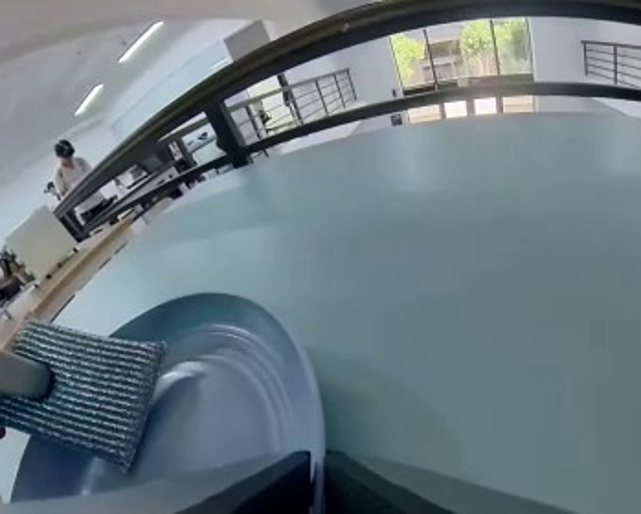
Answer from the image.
<question>In this picture, how far from the camera is the plate at (210,380) (meters)? Answer in a sentence.</question>
<answer>The camera is separated from the plate at (210,380) by 0.163 meters.</answer>
<question>From where this photo was taken, how far away is the point at (375,283) (meters)? Answer in a sentence.</question>
<answer>The camera sees the point at (375,283) at a depth of 0.201 meters.</answer>
<question>Of the two, the point at (98,417) and the point at (74,228), which is closest to the camera? Answer in a sentence.</question>
<answer>Between the point at (74,228) and the point at (98,417), the nearer to the camera turns out to be the point at (98,417).</answer>
<question>Estimate how far from the lens the point at (243,300) is. Answer in meters. Answer in a sentence.</question>
<answer>The camera's distance to the point at (243,300) comes out to 0.168 meters.</answer>
